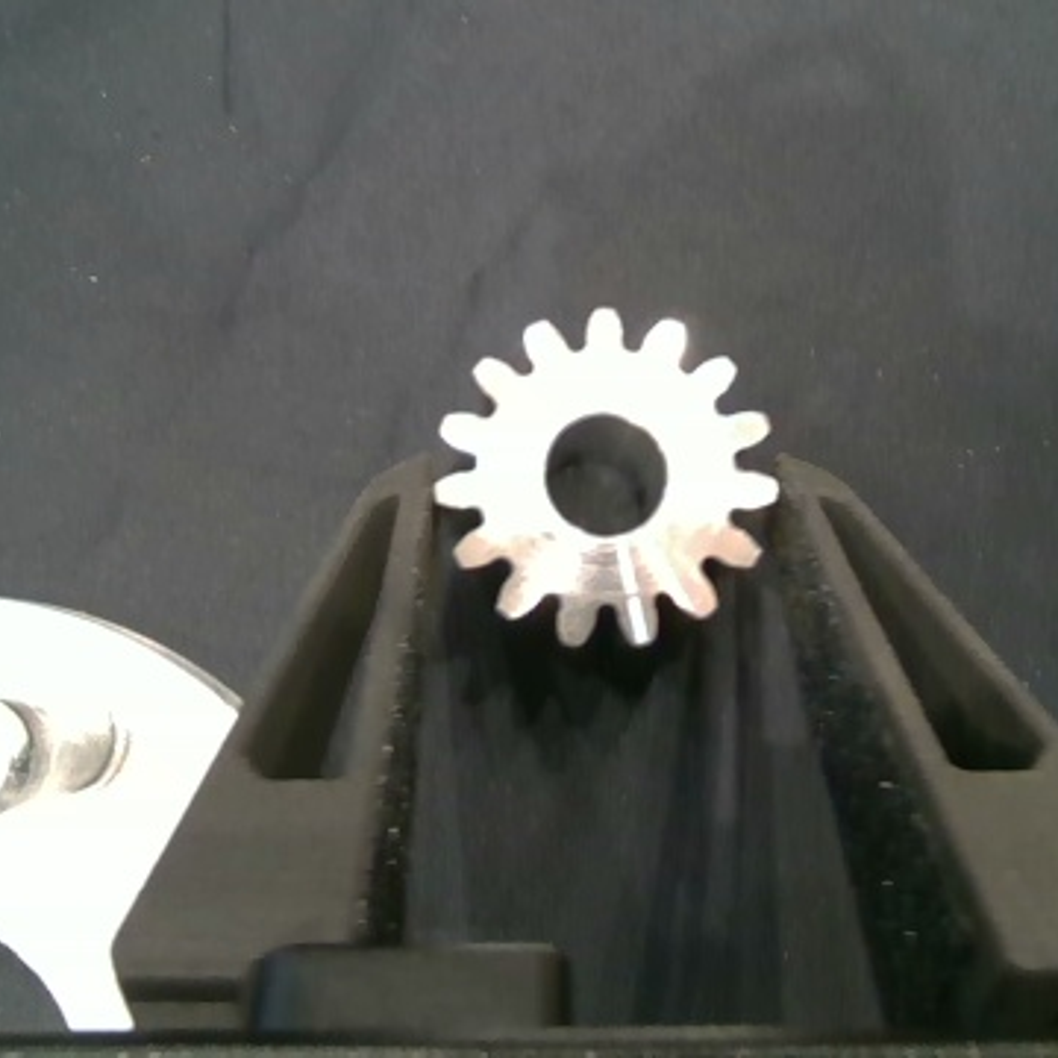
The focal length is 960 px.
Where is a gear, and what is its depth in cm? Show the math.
Location: (595, 568)
Endpoints: (533, 375), (702, 615)
Size in pixels = √((702 − 533)² + (615 − 375)²) = 294 px
Physical size ≈ 3.5 cm
Distance = focal length × physical size / size in pixels = 960 × 3.5 / 294 = 11.4 cm
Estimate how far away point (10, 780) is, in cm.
11.9
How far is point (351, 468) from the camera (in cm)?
14.1
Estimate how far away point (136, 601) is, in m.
0.14
